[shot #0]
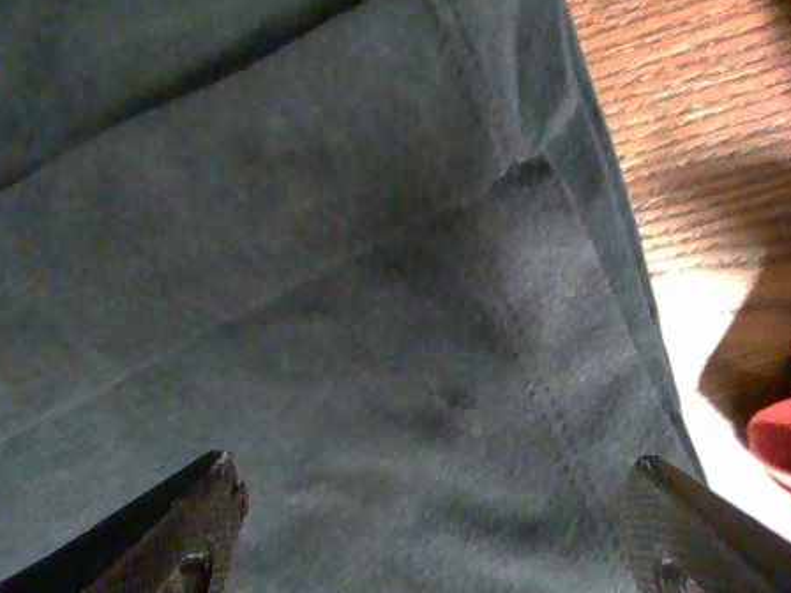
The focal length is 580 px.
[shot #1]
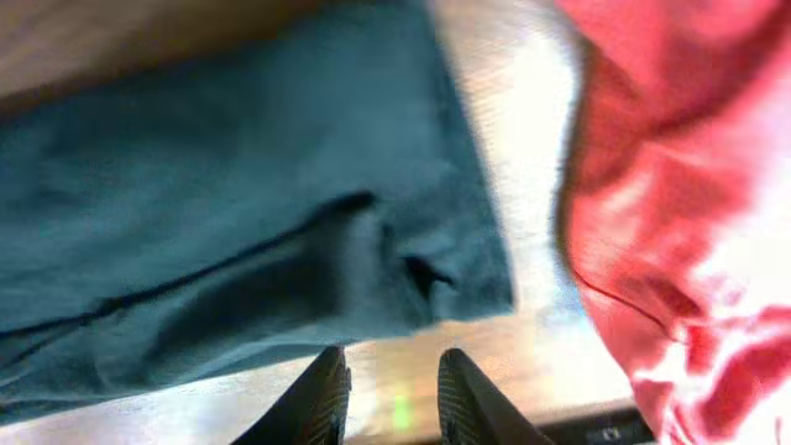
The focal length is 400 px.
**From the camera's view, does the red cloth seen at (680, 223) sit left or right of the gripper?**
Right

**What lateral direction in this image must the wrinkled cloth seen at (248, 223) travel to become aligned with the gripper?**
Right

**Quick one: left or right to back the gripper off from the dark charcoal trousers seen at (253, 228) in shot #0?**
Right

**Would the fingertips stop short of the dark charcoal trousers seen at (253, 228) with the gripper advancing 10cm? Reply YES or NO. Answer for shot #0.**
NO

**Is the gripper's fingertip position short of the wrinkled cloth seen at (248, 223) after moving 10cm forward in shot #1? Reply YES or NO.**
NO

